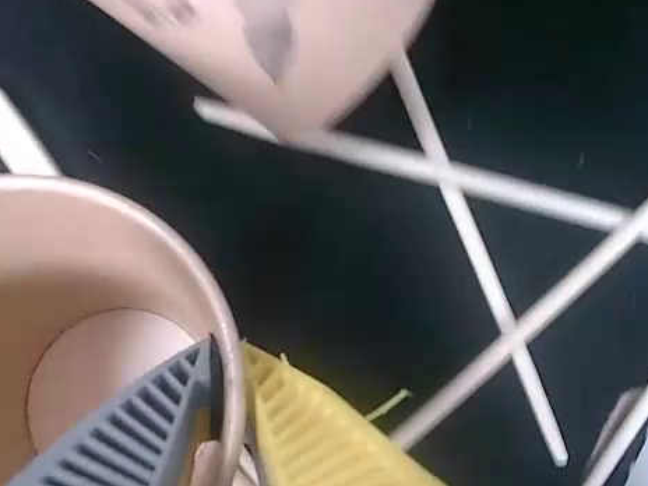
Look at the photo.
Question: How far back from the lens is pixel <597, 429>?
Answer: The depth of pixel <597, 429> is 9 inches.

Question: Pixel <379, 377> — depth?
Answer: Pixel <379, 377> sits 9 inches from the camera.

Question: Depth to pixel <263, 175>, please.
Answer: The distance from the camera to pixel <263, 175> is 8 inches.

